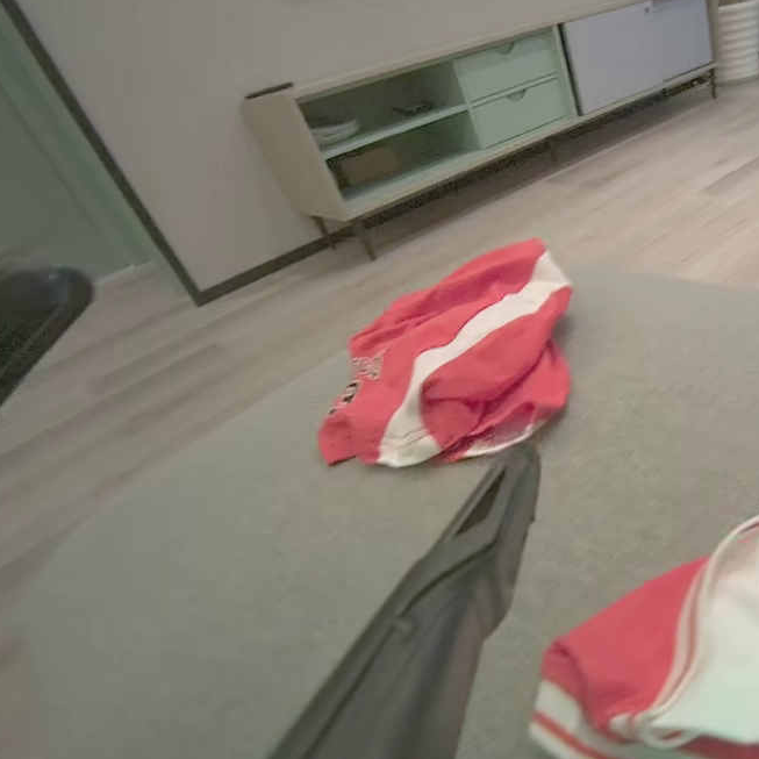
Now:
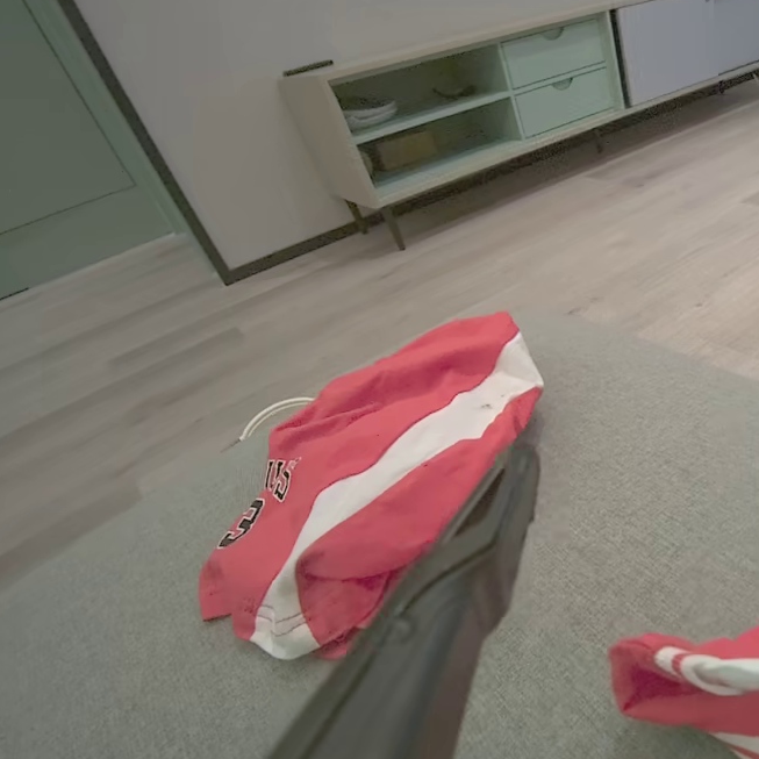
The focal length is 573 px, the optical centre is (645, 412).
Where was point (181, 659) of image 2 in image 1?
[316, 490]
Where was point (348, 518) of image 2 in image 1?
[445, 364]
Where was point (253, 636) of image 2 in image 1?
[380, 458]
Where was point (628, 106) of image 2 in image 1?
[580, 114]
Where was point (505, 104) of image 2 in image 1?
[463, 116]
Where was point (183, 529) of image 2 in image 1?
[277, 426]
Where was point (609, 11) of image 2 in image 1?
[557, 25]
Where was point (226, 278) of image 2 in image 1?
[198, 299]
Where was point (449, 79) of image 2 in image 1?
[406, 96]
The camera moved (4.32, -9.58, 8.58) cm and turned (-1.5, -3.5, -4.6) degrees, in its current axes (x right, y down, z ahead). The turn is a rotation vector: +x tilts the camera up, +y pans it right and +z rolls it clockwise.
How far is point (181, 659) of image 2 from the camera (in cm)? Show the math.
In image 1: (316, 490)
Lens distortion: too large to triangulate
Estimated depth ~ 26.6 cm
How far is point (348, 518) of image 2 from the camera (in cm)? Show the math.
In image 1: (445, 364)
Lens distortion: small
Corrected for the turn = (445, 364) rotated by (1.5, 3.5, 4.6) degrees = (488, 336)
Shift in y = 336 - 518 = -182 px
Pixels from centre = 336 - 412 = -76 px
Depth = (focal length * move down - pixels from centre * move ahead) / shift = (573 * (-9.58) - (-76) * 8.58) / (-182) = (-5489.34 - (-652.08)) / (-182) = -4837.26 / (-182) = 26.6 cm
